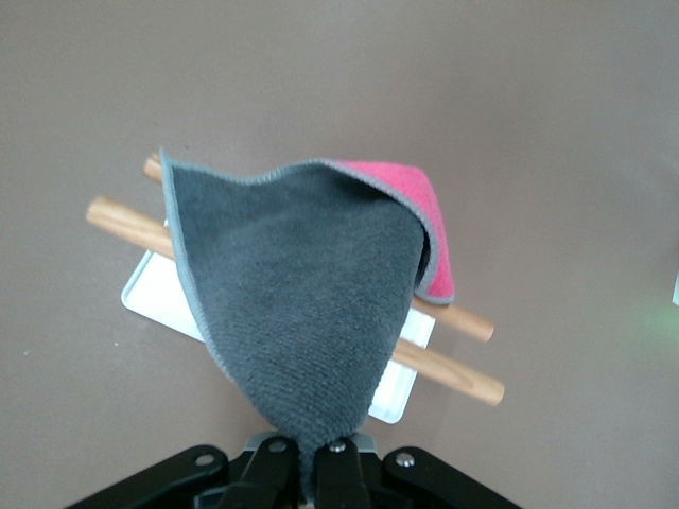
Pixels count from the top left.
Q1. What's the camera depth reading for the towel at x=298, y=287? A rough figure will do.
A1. approximately 16 centimeters

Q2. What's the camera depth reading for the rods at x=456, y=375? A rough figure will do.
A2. approximately 23 centimeters

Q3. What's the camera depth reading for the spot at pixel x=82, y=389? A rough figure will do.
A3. approximately 28 centimeters

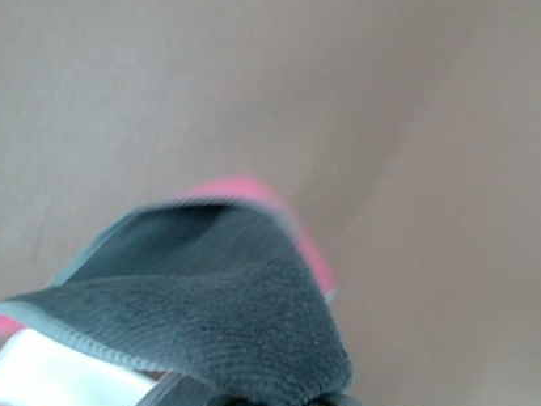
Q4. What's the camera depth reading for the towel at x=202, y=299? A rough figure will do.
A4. approximately 15 centimeters

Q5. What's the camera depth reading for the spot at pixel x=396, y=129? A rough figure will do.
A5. approximately 44 centimeters

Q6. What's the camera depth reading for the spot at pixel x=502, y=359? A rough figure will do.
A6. approximately 46 centimeters

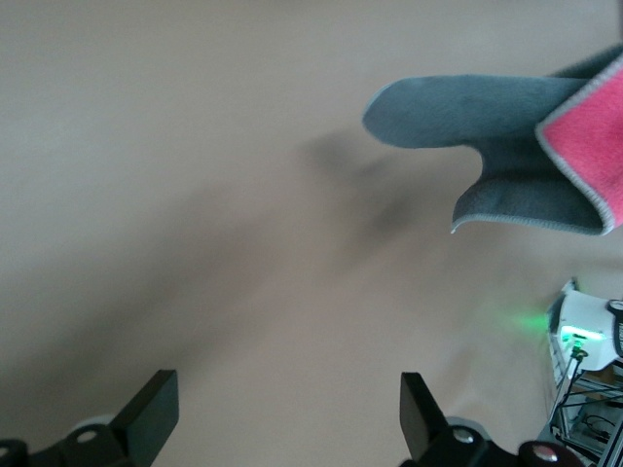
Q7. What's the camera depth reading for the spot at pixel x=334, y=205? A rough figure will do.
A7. approximately 42 centimeters

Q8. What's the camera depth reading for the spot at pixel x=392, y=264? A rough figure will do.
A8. approximately 50 centimeters

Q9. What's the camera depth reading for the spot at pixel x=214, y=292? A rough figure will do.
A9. approximately 33 centimeters

